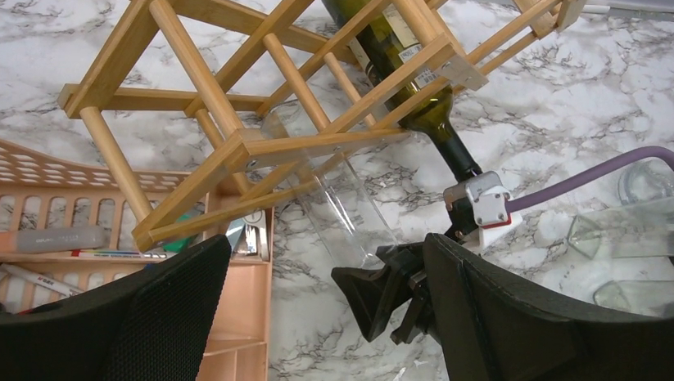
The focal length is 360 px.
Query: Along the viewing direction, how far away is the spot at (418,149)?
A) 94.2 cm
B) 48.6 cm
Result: B)
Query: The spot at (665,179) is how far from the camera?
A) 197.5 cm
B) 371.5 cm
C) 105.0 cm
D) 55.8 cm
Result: D)
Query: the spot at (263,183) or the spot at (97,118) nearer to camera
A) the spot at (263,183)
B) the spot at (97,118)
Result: B)
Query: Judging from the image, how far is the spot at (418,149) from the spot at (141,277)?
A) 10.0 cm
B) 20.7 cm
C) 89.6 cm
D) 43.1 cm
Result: D)
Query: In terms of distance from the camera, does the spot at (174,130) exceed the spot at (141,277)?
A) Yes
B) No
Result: A)
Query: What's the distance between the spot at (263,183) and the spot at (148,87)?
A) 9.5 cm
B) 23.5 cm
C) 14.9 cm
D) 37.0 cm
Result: B)
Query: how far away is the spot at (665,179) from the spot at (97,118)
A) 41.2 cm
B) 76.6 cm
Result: B)
